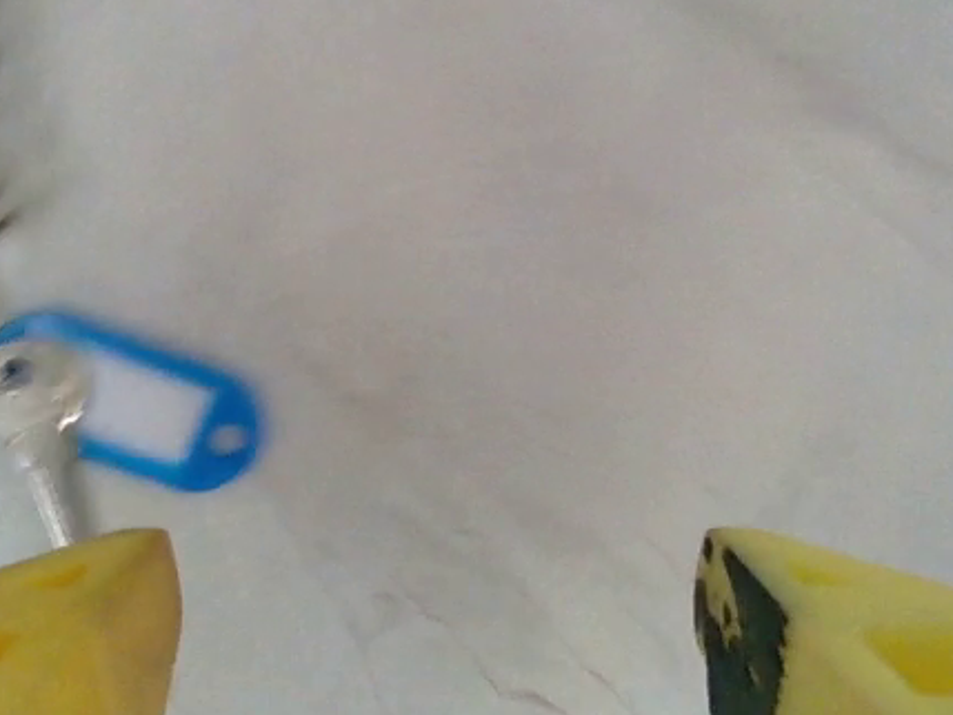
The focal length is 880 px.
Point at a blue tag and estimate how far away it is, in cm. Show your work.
Pixel: (174, 420)
Opposite edges: (98, 460), (144, 340)
Size in pixels = sqrt((144 - 98)^2 + (460 - 340)^2) = 129 px
Real size: about 2.2 cm
Depth = focal length * real size / size in pixels = 880 * 2.2 / 129 = 15.0 cm
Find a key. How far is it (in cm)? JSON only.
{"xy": [29, 389], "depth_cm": 14.6}
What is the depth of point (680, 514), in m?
0.180
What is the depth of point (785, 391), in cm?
18.5
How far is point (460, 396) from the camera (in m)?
0.166
